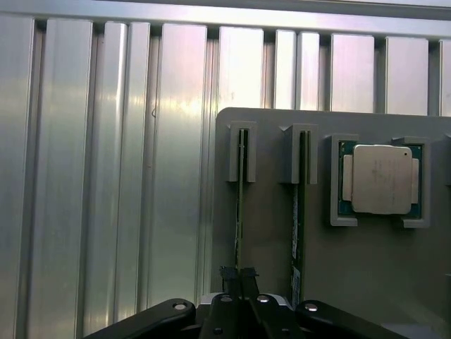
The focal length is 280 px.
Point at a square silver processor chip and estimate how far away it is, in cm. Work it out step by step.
Position in the image: (381, 166)
Edges: (381, 145), (381, 214)
Apparent span = 214 − 145 = 69 px
Real span ≈ 4.3 cm
Distance = focal length × real span / apparent span = 280 × 4.3 / 69 = 17.4 cm
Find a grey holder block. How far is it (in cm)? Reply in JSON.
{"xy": [235, 125], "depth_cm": 16.3}
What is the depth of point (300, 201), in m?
0.167
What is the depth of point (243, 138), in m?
0.161
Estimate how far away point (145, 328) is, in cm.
8.7
